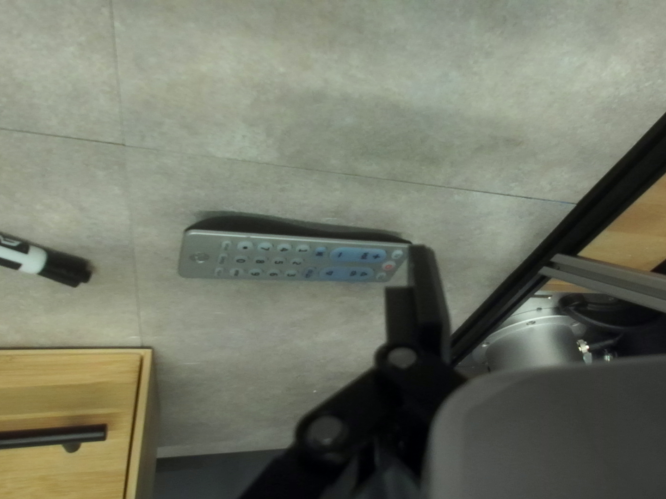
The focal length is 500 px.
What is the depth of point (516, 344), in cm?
50.8
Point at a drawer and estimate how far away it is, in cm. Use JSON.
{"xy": [22, 390], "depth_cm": 38.9}
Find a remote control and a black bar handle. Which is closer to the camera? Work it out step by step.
Remote control: pixel (238, 246), depth ≈ 30.3 cm
Black bar handle: pixel (68, 435), depth ≈ 35.8 cm
Comparison: 30.3 < 35.8
Answer: remote control
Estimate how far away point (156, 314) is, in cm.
40.2
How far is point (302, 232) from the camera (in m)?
0.333
